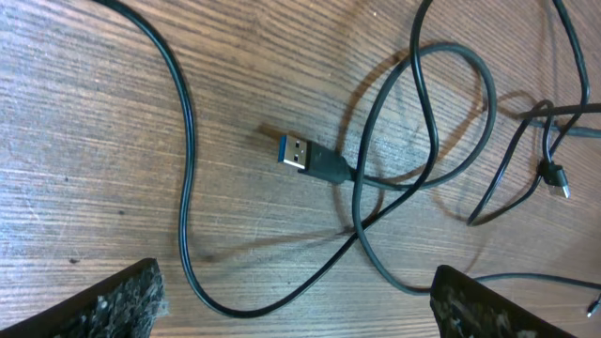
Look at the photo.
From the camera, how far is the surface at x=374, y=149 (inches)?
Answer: About 6.3 in.
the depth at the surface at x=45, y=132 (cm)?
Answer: About 9.9 cm.
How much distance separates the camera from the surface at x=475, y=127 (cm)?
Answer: About 18.8 cm.
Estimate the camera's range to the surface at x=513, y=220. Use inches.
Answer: About 9.8 in.
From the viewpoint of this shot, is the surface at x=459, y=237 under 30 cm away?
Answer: Yes.
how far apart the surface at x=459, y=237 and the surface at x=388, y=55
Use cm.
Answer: About 15.3 cm.
